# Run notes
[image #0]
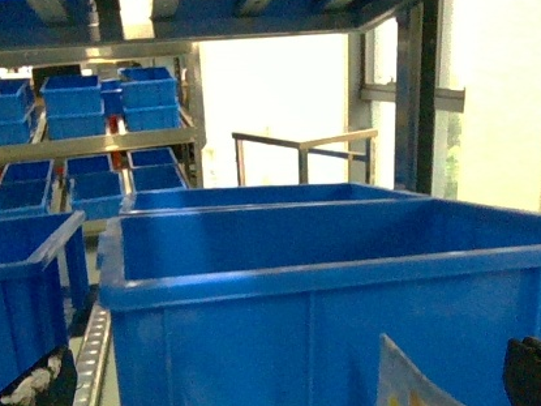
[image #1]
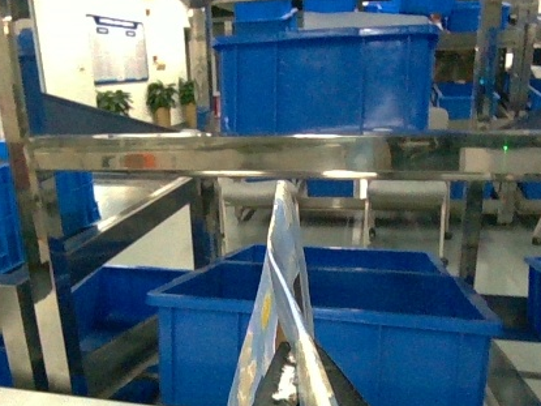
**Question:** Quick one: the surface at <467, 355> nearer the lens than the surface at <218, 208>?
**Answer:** yes

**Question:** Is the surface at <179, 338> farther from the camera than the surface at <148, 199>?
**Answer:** no

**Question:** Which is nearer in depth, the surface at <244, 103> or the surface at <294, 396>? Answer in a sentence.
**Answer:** Out of the surface at <244, 103> and the surface at <294, 396>, closest to the camera is the surface at <294, 396>.

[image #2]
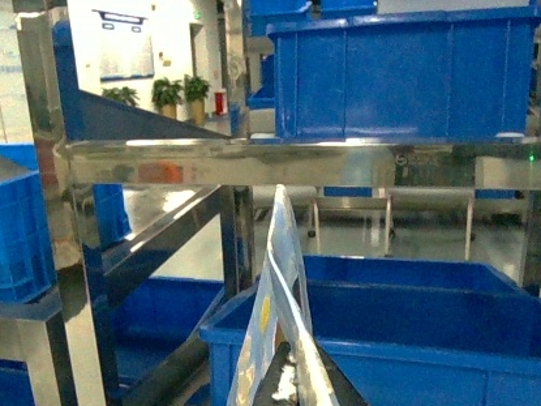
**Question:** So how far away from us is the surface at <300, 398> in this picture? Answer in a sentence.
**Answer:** Relative to the camera, the surface at <300, 398> sits at a depth of 8.1 cm.

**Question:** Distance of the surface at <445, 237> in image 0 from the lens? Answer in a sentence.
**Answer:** The z-distance from the camera to the surface at <445, 237> in image 0 is 74.6 cm.

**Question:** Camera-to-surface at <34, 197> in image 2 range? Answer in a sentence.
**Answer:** From the lens, the surface at <34, 197> in image 2 is about 70.1 cm away.

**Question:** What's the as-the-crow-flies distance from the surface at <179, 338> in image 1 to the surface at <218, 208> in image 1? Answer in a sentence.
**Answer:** Going straight from the surface at <179, 338> in image 1 to the surface at <218, 208> in image 1 covers 68.2 cm.

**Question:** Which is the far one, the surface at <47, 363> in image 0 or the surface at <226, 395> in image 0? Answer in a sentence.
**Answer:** As for the surface at <47, 363> in image 0 and the surface at <226, 395> in image 0, the farther away is the surface at <226, 395> in image 0.

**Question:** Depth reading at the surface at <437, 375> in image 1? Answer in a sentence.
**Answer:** From where the picture was taken, the surface at <437, 375> in image 1 is about 66.6 cm away.

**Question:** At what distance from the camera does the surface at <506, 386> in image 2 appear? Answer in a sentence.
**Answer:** The z-distance from the camera to the surface at <506, 386> in image 2 is 55.7 cm.

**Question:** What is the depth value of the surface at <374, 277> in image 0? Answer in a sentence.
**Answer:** From where the picture was taken, the surface at <374, 277> in image 0 is about 36.6 cm away.

